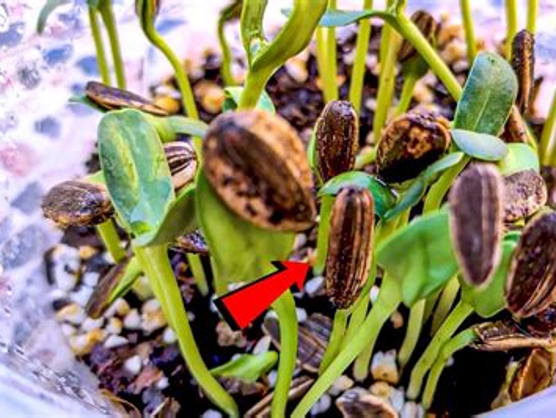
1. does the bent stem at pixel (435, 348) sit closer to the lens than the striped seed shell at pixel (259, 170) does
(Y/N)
N.
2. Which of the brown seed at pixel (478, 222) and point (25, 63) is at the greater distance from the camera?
Point (25, 63) is further.
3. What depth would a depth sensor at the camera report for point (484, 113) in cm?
It's roughly 15.4 centimetres from the lens.
